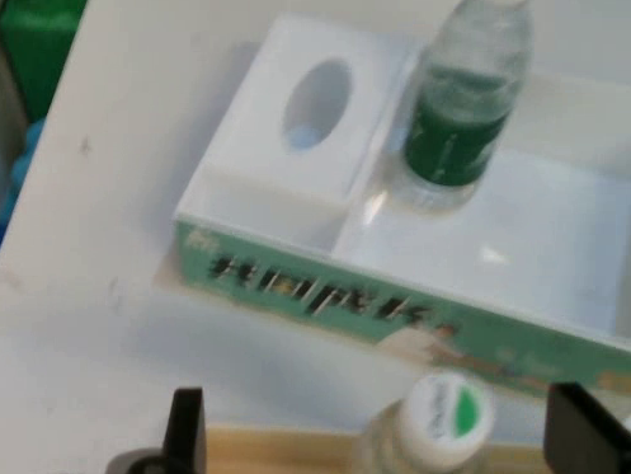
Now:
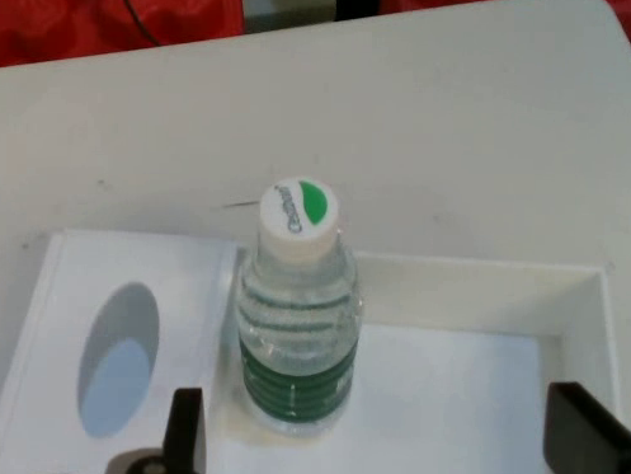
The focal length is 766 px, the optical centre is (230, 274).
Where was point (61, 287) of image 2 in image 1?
[280, 51]
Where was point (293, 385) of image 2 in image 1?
[454, 135]
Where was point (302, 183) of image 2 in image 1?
out of view
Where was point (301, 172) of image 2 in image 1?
hidden
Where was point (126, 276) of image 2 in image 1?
[331, 51]
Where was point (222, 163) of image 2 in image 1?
[401, 21]
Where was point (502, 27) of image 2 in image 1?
out of view
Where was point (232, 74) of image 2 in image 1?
out of view
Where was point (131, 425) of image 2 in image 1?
[322, 144]
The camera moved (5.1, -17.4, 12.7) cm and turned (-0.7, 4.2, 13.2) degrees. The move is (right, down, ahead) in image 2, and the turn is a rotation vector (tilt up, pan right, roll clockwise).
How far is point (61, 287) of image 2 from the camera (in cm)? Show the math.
In image 1: (280, 51)
Lens distortion: small
Without the rotation = (280, 51) rotated by (0.7, -4.2, -13.2) degrees = (171, 42)
Shift in y = 42 - 287 = -245 px
Pixels from centre = 42 - 274 = -232 px
Depth = (focal length * move down - pixels from centre * move ahead) / shift = (766 * (-17.4) - (-232) * 12.7) / (-245) = (-13328.4 - (-2946.4)) / (-245) = -10382 / (-245) = 42.4 cm
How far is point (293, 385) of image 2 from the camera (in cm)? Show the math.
In image 1: (454, 135)
Lens distortion: small
Without the rotation = (454, 135) rotated by (0.7, -4.2, -13.2) degrees = (357, 87)
Shift in y = 87 - 385 = -298 px
Pixels from centre = 87 - 274 = -187 px
Depth = (focal length * move down - pixels from centre * move ahead) / shift = (766 * (-17.4) - (-187) * 12.7) / (-298) = (-13328.4 - (-2374.9)) / (-298) = -10953.5 / (-298) = 36.8 cm
